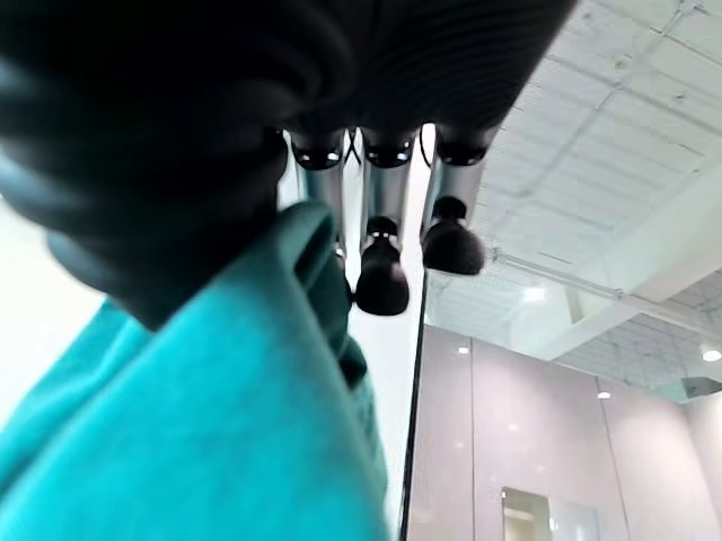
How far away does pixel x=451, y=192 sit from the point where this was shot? 11.2 centimeters
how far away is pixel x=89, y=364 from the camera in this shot 7.4 centimeters
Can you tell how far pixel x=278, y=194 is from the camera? 7.2 centimeters
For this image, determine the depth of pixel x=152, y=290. 6.8 centimeters
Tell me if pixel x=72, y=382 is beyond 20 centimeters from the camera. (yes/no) no
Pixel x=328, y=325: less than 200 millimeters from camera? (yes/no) yes
